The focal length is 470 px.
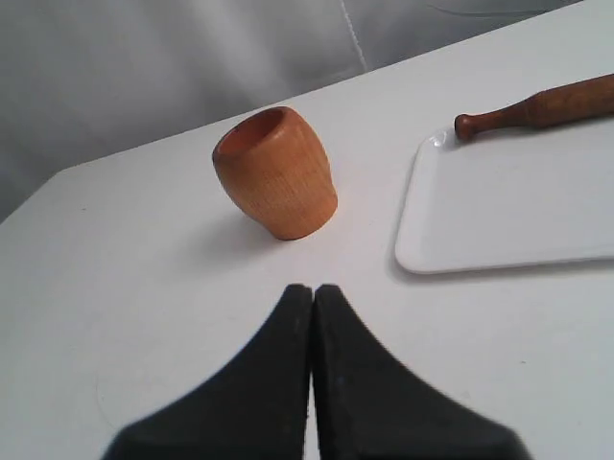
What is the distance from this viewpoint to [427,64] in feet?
2.114

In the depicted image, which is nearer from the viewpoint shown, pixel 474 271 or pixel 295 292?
pixel 295 292

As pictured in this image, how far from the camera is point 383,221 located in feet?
1.423

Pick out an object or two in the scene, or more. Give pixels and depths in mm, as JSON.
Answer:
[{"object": "pestle", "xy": [537, 107], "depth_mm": 423}, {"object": "tray", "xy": [498, 206], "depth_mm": 381}, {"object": "mortar", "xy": [274, 173], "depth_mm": 408}]

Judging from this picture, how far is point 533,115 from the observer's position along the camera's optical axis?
428mm

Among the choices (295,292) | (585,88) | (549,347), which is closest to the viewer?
(295,292)

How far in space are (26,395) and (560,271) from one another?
1.648ft

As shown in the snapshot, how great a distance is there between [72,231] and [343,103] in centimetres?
49.1

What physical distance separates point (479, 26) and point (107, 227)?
0.647 metres

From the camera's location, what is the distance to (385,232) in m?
0.421

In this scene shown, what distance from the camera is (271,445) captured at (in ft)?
0.168

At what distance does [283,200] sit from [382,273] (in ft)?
0.363

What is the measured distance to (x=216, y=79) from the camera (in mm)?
871

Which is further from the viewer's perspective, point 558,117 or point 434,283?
point 558,117

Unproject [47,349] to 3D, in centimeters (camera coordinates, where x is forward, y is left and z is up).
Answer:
(53.4, 28.9, -15.4)

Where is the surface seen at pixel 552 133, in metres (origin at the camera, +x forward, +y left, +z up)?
(0.418, -0.216, 0.068)

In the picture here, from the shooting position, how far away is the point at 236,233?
0.537 m

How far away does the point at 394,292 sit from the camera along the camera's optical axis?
36.2 cm
